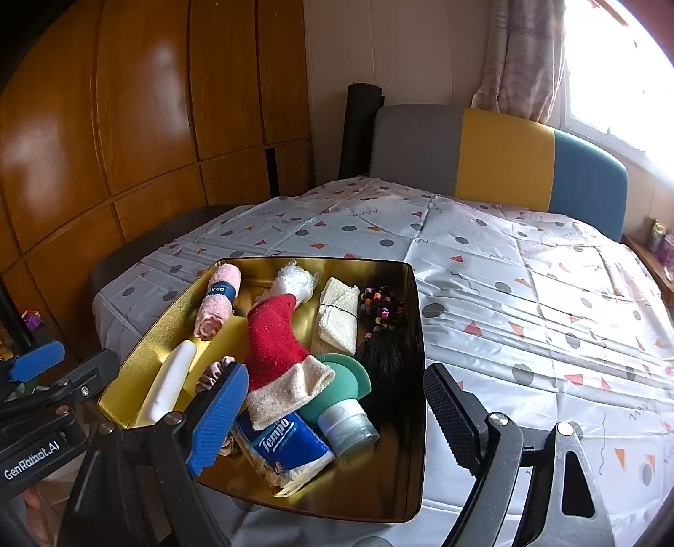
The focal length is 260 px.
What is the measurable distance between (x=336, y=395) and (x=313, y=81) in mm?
1630

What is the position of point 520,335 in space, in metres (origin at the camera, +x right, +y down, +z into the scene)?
(0.239, 0.054, 0.268)

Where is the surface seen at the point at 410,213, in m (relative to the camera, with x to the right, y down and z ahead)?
(0.180, -0.193, 0.583)

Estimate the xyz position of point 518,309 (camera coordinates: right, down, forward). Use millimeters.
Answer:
(266, 23, 307)

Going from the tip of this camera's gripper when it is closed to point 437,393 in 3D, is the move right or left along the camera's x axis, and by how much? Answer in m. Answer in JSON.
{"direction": "right", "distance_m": 0.040}

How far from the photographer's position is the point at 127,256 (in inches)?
21.94

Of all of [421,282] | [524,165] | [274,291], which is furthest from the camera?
[524,165]

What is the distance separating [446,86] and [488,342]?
1223mm

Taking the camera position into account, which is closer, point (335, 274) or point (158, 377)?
point (158, 377)

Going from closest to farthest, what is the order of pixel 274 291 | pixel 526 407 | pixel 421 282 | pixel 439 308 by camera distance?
pixel 526 407 → pixel 274 291 → pixel 439 308 → pixel 421 282

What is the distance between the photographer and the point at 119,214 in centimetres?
61.9

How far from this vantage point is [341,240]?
486mm

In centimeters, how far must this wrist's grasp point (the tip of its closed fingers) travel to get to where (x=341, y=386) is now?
6.9

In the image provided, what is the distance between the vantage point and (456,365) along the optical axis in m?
0.24

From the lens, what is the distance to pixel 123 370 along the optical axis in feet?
0.61

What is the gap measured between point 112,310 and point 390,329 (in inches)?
19.07

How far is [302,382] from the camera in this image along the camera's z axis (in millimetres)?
180

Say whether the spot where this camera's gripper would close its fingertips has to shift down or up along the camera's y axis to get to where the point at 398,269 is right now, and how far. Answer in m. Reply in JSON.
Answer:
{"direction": "up", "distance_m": 0.067}

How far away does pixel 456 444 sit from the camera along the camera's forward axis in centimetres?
7.0

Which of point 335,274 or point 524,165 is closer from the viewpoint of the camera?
point 335,274

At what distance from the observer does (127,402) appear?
0.19 m

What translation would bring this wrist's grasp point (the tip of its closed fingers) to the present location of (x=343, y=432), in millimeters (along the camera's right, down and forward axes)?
(5, 59, 31)

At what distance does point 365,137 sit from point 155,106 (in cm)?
90.9

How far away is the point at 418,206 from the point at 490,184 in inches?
17.02

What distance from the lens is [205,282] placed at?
1.083 feet

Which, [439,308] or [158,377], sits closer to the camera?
[158,377]

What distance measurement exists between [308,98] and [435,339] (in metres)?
1.54
